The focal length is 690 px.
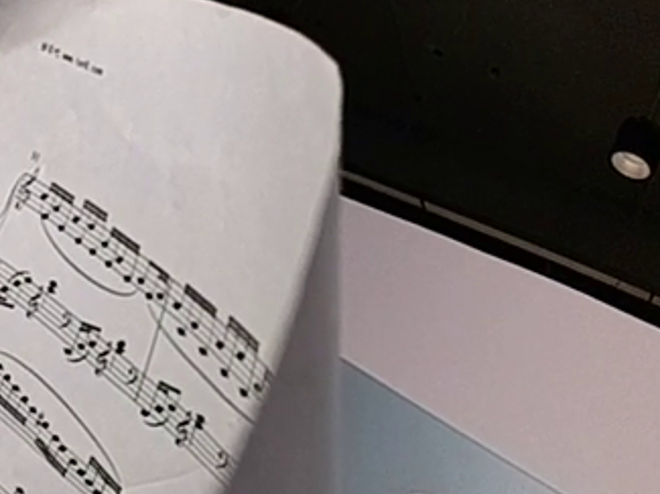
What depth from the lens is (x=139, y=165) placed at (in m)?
0.14

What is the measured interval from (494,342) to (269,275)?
1.680 feet

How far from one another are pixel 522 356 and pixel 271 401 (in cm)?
50.6

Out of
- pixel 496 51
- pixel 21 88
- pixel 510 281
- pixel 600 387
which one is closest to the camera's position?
pixel 21 88

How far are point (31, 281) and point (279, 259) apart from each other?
2.33 inches

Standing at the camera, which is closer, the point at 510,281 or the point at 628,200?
the point at 510,281

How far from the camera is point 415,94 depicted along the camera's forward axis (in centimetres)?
387.6

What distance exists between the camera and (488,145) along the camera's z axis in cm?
391.4

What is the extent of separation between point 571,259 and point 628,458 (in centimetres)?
322.9

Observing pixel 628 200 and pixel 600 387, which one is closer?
pixel 600 387

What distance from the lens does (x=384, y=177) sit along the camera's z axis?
403.2 centimetres

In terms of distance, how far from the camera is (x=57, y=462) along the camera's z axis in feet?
0.45

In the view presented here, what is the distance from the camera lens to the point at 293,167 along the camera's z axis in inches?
5.01

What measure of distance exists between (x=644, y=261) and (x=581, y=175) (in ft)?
1.99

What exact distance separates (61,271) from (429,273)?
535 mm

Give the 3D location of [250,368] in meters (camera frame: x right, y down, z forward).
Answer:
(-0.015, 0.023, 0.127)

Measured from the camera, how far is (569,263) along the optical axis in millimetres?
3583

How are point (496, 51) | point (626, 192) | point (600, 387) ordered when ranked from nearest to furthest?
point (600, 387), point (496, 51), point (626, 192)

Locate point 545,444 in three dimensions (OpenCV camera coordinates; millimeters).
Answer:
(186, 168, 561)

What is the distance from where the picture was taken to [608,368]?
0.57m

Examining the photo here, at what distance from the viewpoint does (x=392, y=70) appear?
150.20 inches

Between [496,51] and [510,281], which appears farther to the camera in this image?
[496,51]

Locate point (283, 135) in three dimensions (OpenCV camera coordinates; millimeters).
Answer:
(-9, -21, 128)
